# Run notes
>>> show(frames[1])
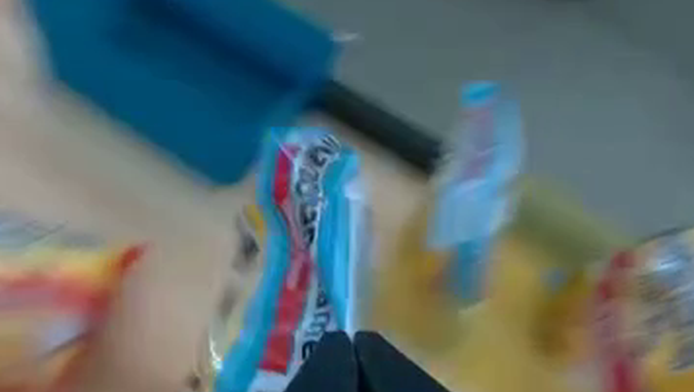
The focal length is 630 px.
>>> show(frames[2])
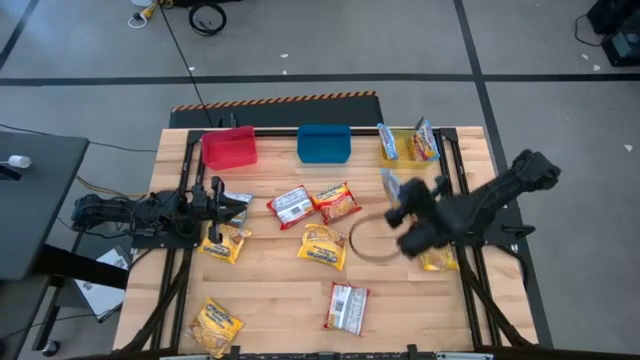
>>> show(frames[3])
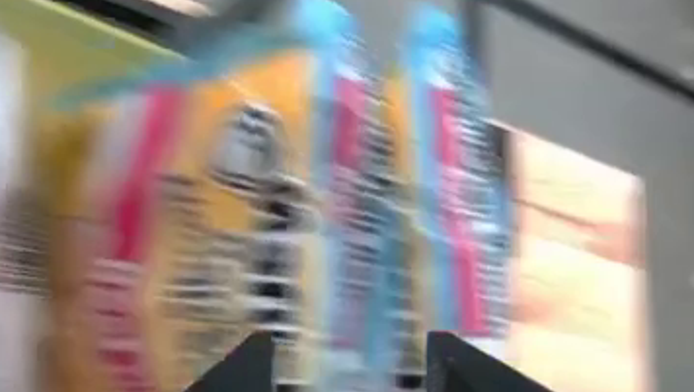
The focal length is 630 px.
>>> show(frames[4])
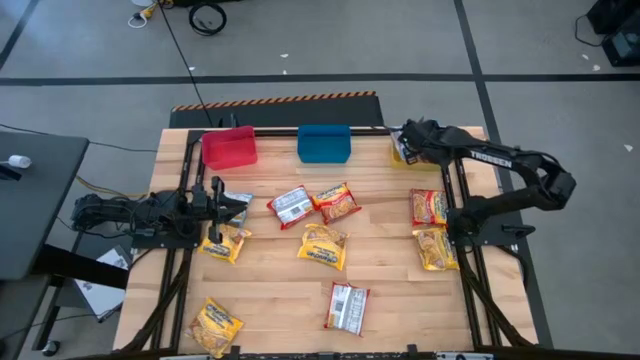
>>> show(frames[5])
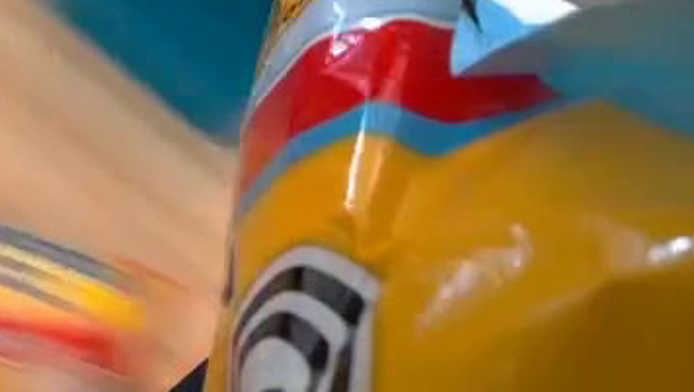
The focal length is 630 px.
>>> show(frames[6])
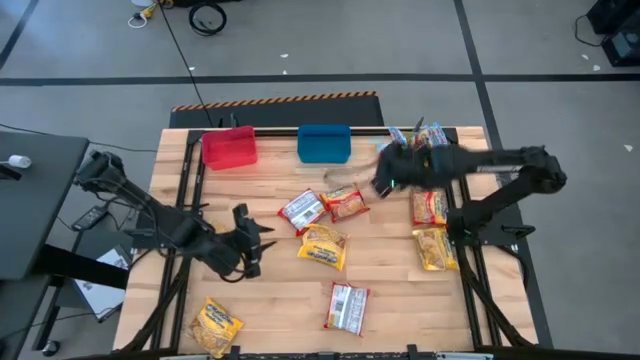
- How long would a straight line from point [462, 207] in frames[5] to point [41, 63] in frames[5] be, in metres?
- Measured point to point, point [462, 207] in frames[5] and point [41, 63] in frames[5] are 0.371 metres apart.
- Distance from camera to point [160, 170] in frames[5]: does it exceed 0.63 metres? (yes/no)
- No.
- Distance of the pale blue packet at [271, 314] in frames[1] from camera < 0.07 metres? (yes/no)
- No.
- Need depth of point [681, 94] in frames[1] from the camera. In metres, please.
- Point [681, 94] in frames[1] is at a depth of 2.432 metres.
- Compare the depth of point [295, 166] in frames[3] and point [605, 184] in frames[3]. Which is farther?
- Between point [605, 184] in frames[3] and point [295, 166] in frames[3], the one that lies farther from the camera is point [605, 184] in frames[3].
